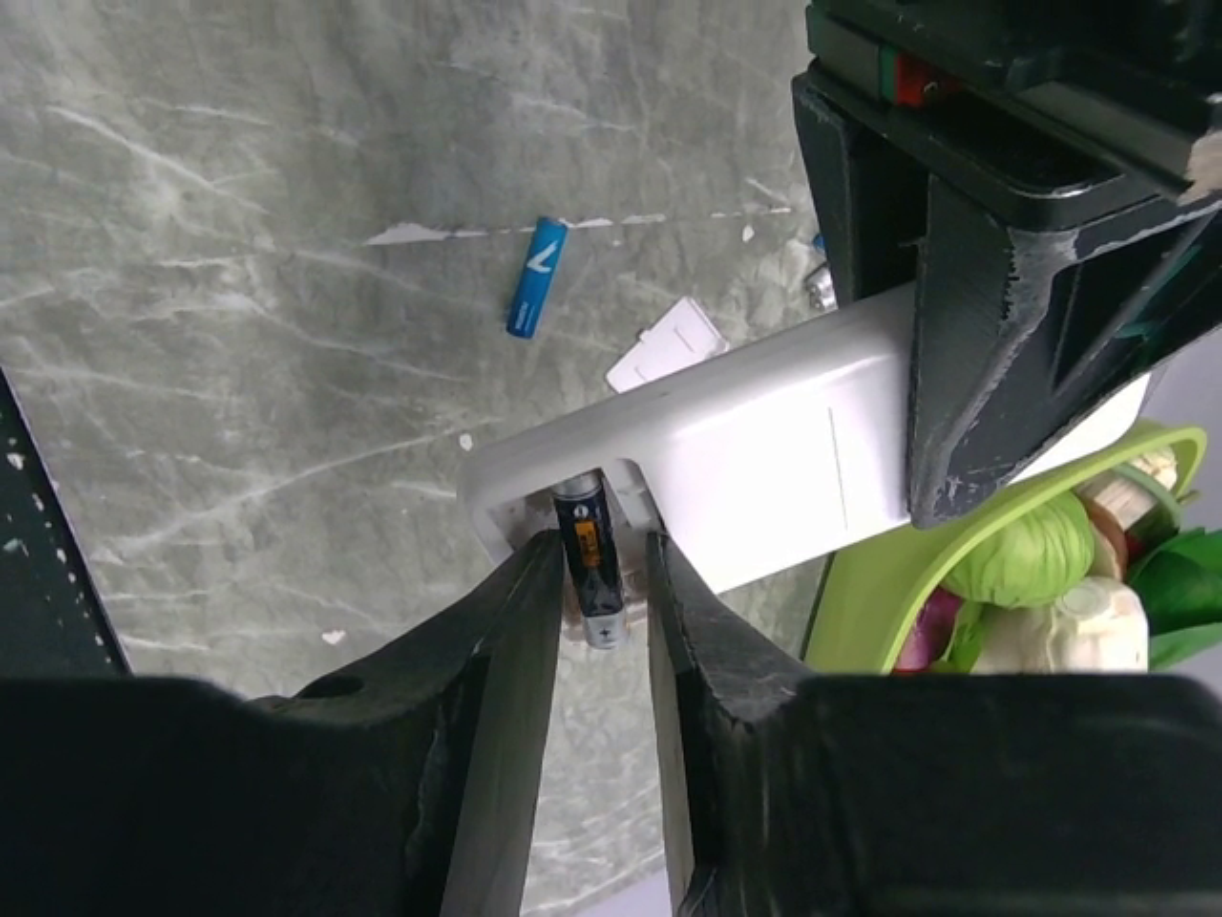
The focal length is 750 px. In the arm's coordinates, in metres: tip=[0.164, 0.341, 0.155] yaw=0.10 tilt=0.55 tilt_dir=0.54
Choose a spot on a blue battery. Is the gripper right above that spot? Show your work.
Blue battery: pixel (548, 237)
Where the gripper would land: (598, 547)
Error right in the picture ≈ 0.049 m (measured parallel to the ground, though from here the point appears left of the landing spot)
Error up in the picture ≈ 0.008 m
Picture right, in the arm's axes = (cos(yaw), sin(yaw)) = (cos(0.10), sin(0.10)) = (0.995, 0.100)
Picture up, in the arm's axes = (-sin(yaw), cos(yaw)) = (-0.100, 0.995)
Move = error right · picture right + error up · picture up = 0.049 · (0.995, 0.100) + 0.008 · (-0.100, 0.995) = (0.048, 0.013) m
Target = tip + move = (0.164, 0.341) + (0.048, 0.013) = (0.212, 0.354) m
Distance to move = √(0.048² + 0.013²) = 0.050 m
Lined up (within 0.02 m)? 0.050 ≥ 0.02, so no
